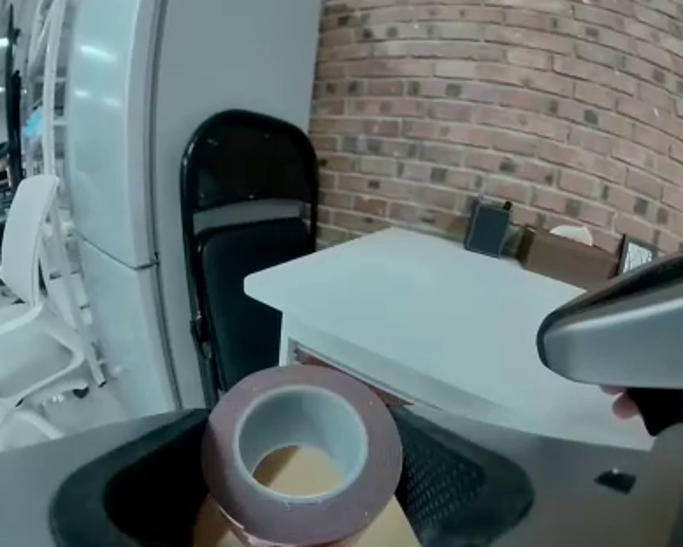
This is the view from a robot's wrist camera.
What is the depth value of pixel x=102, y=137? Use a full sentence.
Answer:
Pixel x=102, y=137 lies at roughly 33.6 cm from the camera.
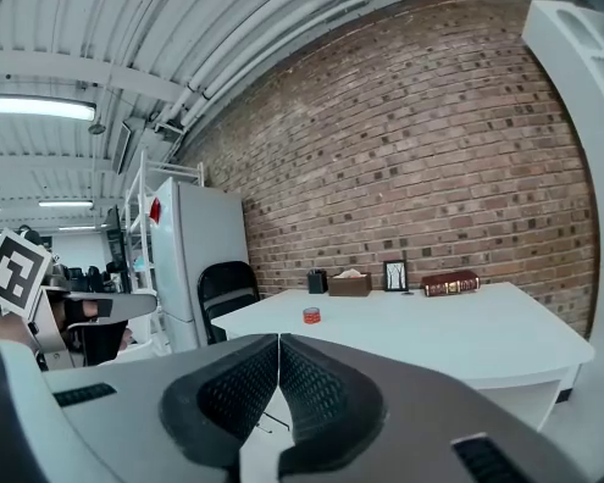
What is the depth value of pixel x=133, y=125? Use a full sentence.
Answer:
Pixel x=133, y=125 lies at roughly 136.0 cm from the camera.
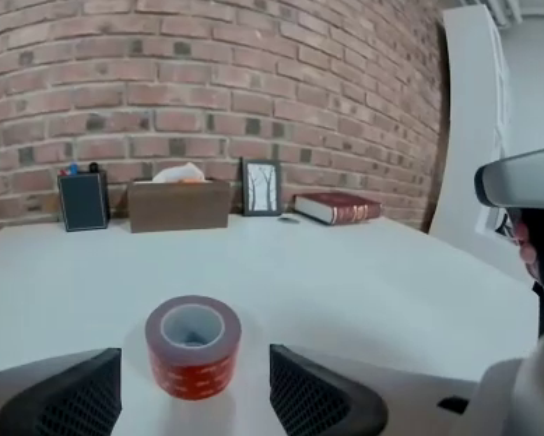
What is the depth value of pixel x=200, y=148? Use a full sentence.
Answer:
Pixel x=200, y=148 lies at roughly 46.3 cm from the camera.
